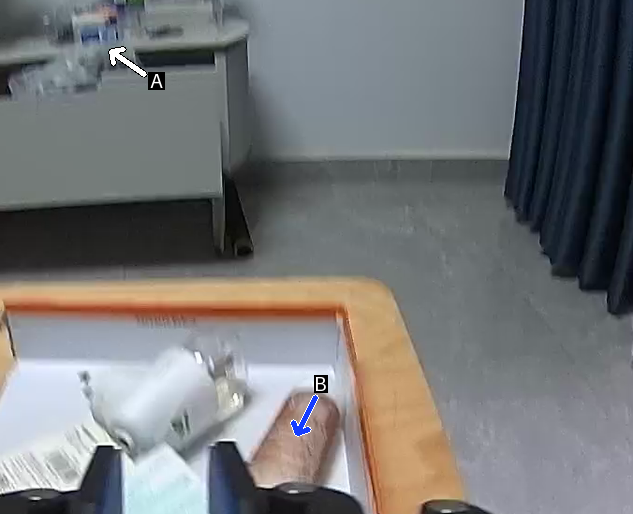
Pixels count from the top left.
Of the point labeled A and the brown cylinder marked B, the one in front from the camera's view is the brown cylinder marked B.
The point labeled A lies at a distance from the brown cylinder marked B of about 1.00 m.
